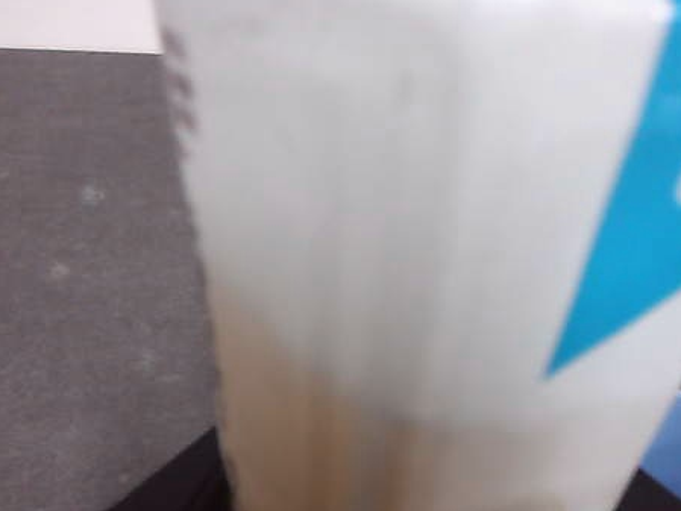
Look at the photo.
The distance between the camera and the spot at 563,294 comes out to 5.5 cm.
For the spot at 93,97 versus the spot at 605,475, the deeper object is the spot at 93,97.
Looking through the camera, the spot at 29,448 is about 29.8 cm away.
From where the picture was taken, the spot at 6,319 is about 34.6 cm away.
